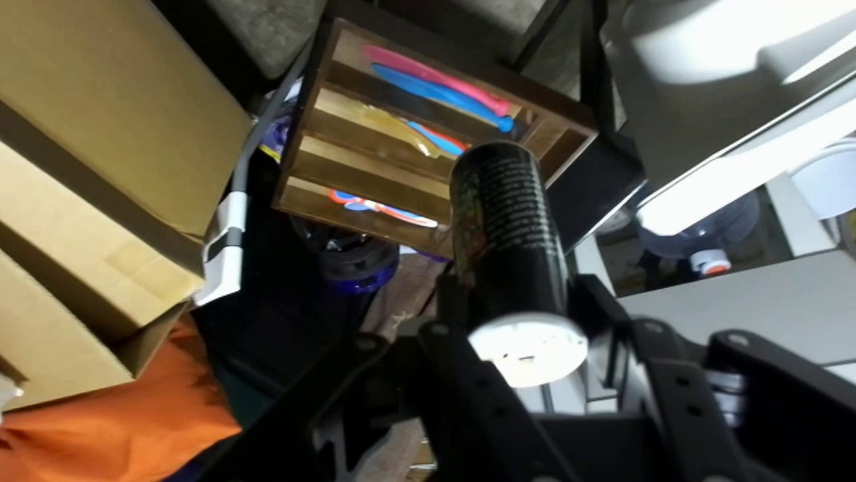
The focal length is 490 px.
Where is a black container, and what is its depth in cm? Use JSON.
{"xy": [509, 258], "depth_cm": 15.9}
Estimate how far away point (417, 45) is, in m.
0.489
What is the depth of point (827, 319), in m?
0.866
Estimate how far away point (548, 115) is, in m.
0.538
